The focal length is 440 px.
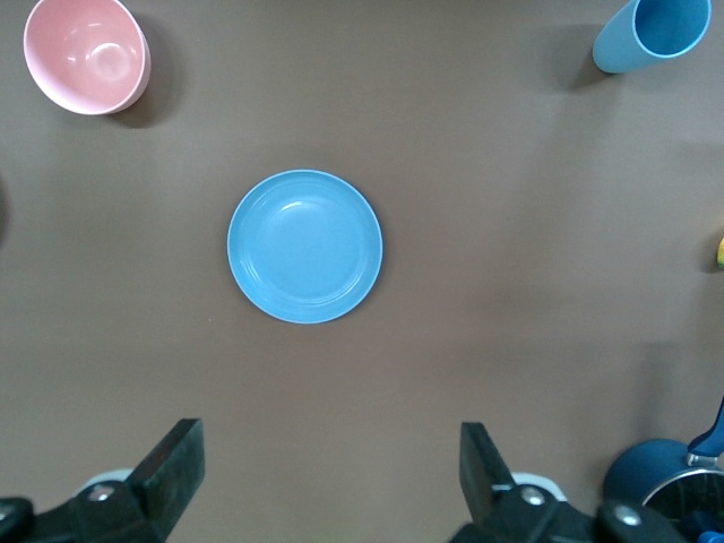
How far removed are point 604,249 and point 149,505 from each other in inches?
23.97

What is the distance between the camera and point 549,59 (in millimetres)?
543

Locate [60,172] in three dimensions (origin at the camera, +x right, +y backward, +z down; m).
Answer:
(-0.399, -0.568, -0.132)

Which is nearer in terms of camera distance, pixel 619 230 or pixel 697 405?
pixel 619 230

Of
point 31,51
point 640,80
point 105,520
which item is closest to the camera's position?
point 105,520

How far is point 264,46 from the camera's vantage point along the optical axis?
542 millimetres

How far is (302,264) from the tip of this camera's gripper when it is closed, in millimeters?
429

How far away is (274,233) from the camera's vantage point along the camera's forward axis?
574 millimetres

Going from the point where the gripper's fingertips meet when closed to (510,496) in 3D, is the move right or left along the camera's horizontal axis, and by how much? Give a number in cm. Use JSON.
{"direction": "right", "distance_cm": 4.6}

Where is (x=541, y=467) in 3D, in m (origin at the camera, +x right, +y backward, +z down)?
(0.259, -0.637, 0.285)

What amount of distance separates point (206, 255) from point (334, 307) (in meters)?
0.18

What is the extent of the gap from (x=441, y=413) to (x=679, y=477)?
30.1cm

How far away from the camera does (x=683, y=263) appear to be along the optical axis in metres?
0.59

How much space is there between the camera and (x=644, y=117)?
0.55 metres

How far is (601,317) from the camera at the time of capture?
1.963ft

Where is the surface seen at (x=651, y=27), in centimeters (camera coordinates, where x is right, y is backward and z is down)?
(33.8, -51.2, -29.0)

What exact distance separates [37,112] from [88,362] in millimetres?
338

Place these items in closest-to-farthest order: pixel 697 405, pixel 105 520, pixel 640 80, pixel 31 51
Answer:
pixel 105 520 → pixel 31 51 → pixel 640 80 → pixel 697 405

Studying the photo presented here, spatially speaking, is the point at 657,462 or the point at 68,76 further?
the point at 657,462

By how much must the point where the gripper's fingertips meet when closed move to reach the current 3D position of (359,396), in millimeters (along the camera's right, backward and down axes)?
(3, -455, 114)

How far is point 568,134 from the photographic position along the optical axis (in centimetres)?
55.8

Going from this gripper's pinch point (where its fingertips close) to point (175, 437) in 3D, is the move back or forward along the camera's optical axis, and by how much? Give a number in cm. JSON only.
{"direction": "back", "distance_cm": 3.0}

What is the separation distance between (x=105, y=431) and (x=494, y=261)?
60.4 centimetres

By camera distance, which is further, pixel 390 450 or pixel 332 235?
pixel 390 450

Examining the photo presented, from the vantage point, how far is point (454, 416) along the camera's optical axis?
623mm

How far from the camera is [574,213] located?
1.885ft

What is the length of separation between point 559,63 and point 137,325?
0.65 m
